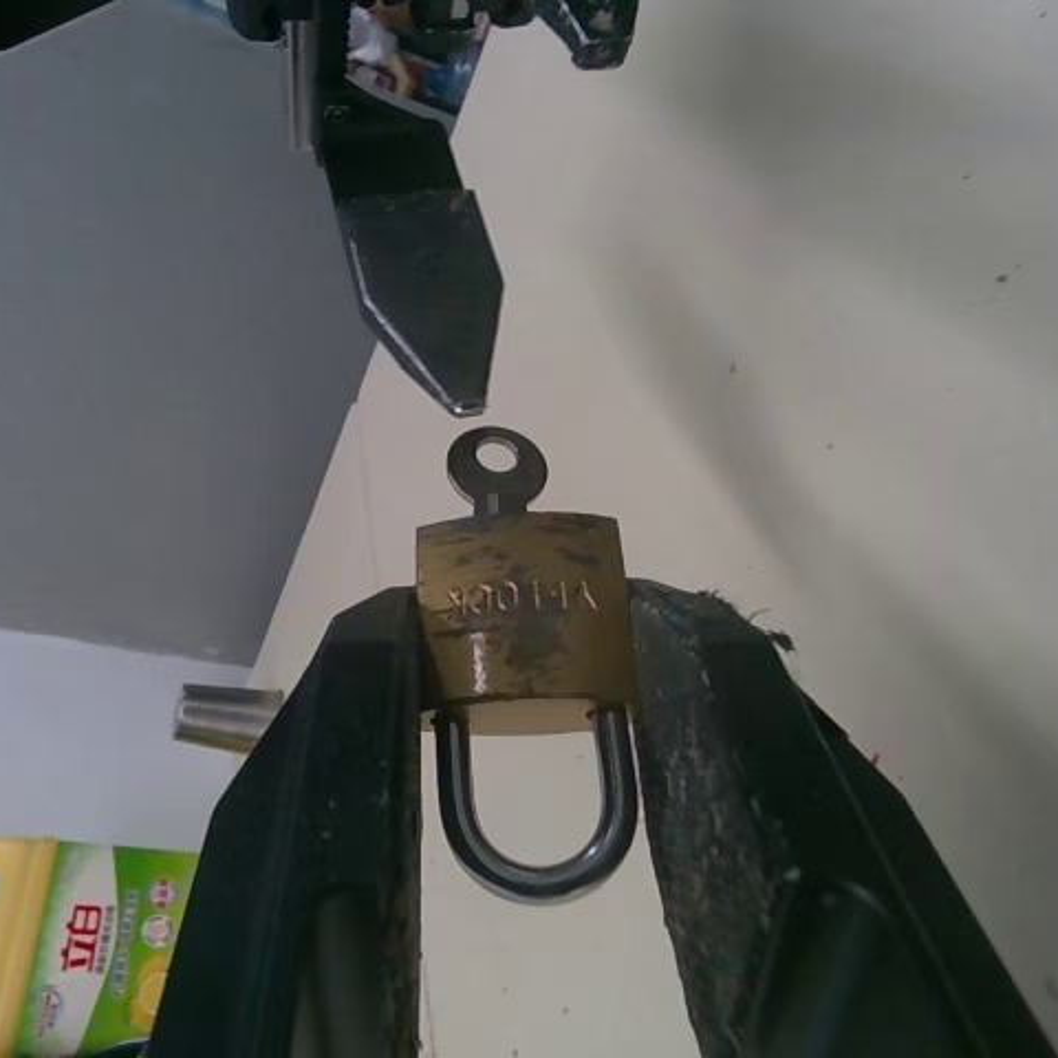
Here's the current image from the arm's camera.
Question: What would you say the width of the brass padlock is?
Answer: roughly 2.1 centimetres

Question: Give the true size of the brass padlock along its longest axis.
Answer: roughly 6.0 centimetres

